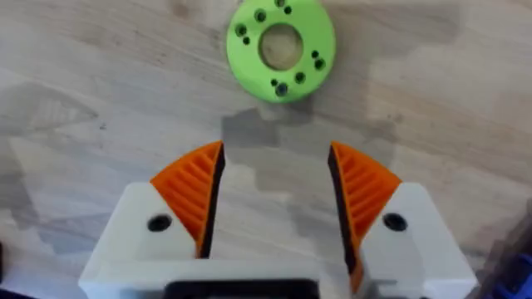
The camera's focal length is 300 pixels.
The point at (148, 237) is 19 cm above the table.
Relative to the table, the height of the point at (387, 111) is 0 cm.
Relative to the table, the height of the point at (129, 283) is 21 cm.
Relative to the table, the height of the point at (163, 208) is 17 cm.
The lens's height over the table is 28 cm.
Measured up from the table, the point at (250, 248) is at 0 cm.
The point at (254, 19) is 2 cm above the table.
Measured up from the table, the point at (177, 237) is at 19 cm.
